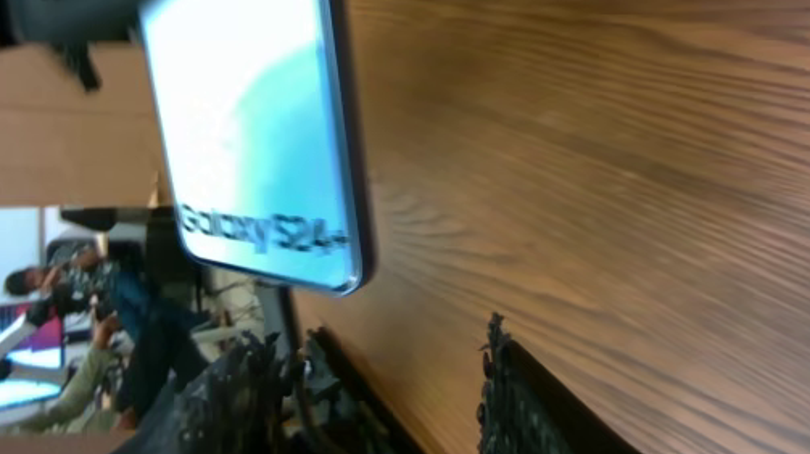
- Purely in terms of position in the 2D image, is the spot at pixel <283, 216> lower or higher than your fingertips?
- higher
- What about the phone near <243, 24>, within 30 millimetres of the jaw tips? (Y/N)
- N
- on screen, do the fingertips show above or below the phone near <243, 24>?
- below
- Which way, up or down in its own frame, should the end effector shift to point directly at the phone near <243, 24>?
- up
